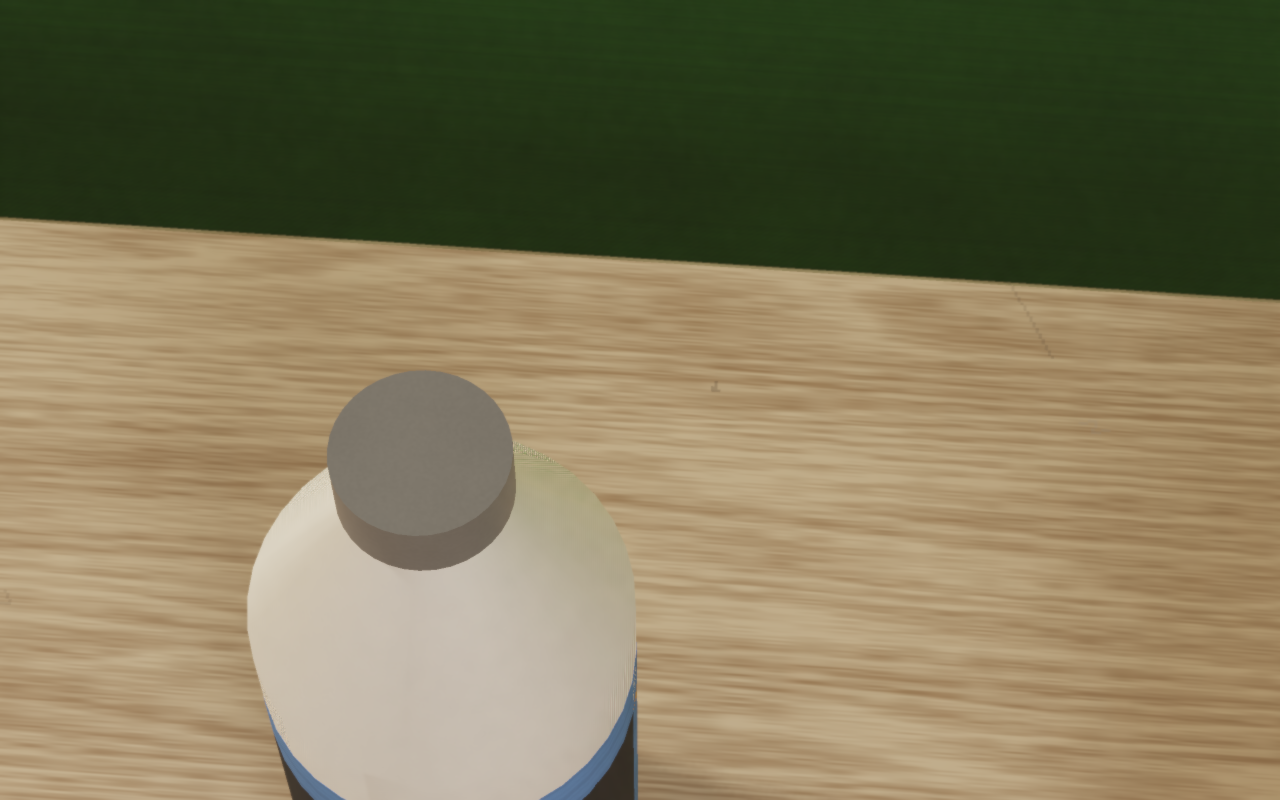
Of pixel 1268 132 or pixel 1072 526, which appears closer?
pixel 1072 526

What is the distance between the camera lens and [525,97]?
100.9cm

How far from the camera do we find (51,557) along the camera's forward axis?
2.303 ft

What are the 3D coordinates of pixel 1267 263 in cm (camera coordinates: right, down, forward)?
(21.5, -4.7, 106.3)

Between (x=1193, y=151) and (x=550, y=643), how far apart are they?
0.53 m

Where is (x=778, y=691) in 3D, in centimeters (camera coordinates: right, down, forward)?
(3.1, 6.4, 68.6)

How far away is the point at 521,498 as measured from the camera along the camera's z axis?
0.52 metres

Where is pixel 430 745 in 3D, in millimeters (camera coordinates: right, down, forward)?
(-36, 59, 529)

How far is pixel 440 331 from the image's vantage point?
72.9 cm

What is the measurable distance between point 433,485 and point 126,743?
0.21 meters

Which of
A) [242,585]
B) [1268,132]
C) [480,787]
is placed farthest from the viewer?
[1268,132]

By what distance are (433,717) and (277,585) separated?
0.123 ft

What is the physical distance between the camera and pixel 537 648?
0.53 metres

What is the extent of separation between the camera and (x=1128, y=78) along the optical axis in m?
0.97

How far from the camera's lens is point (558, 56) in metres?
0.99

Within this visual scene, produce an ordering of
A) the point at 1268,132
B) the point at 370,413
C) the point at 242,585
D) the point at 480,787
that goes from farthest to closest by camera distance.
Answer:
the point at 1268,132, the point at 242,585, the point at 480,787, the point at 370,413

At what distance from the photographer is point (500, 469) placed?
497 millimetres

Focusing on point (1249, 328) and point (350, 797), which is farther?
point (1249, 328)

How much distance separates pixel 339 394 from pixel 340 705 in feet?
0.66

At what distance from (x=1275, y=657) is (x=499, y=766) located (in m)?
0.23

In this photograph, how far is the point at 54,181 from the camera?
1.08 meters

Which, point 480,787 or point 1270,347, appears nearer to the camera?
point 480,787
